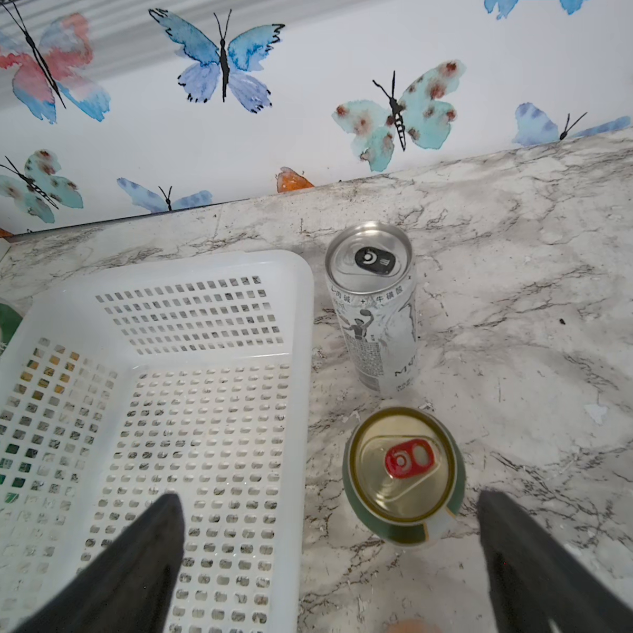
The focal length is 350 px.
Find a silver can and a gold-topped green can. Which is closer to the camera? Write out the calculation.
Silver can: at (370, 262), depth ≈ 21.2 cm
Gold-topped green can: at (402, 469), depth ≈ 17.8 cm
Depths: 17.8 < 21.2
Answer: gold-topped green can
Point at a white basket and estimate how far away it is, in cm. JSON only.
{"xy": [145, 394], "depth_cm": 36.5}
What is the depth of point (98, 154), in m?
0.49
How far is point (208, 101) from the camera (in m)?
0.43
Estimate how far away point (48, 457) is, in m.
0.29
